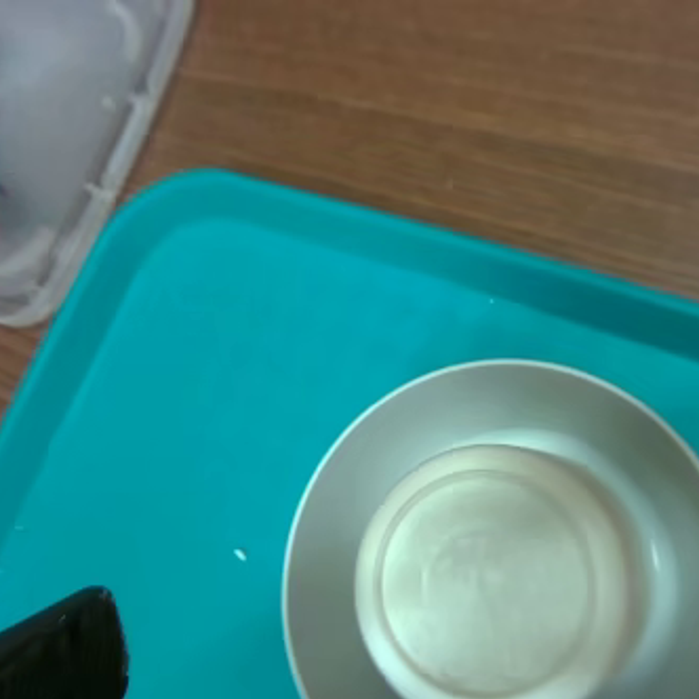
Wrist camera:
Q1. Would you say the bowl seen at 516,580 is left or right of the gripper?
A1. right

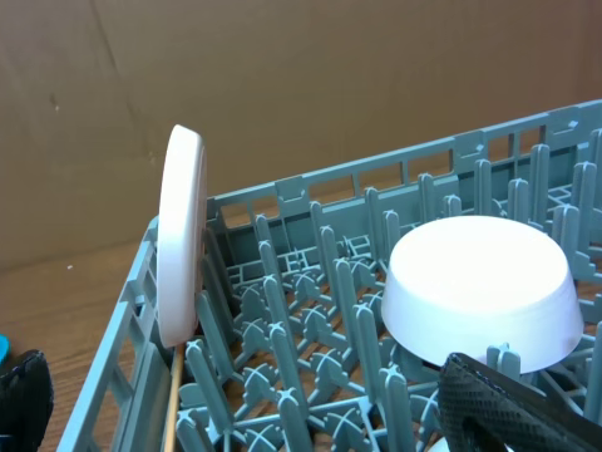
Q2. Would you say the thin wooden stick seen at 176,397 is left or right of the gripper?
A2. left

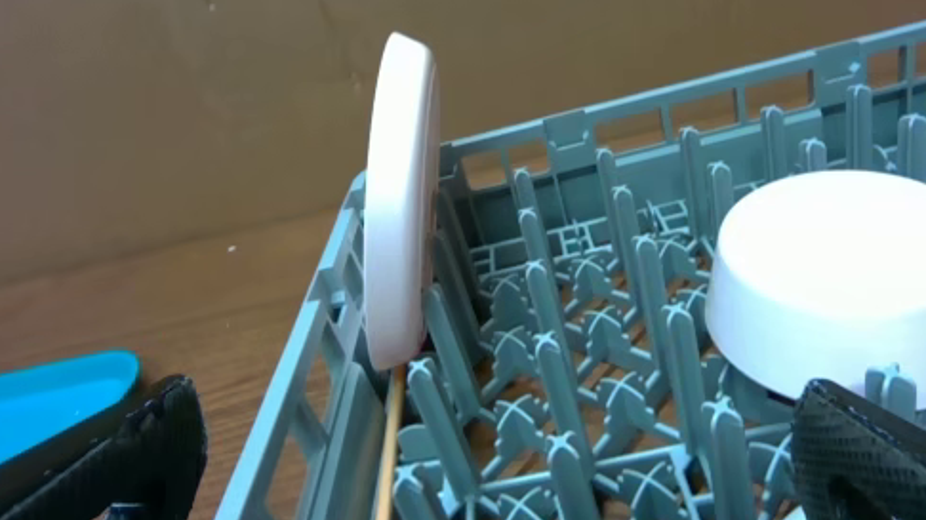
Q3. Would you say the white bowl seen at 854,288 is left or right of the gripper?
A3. right

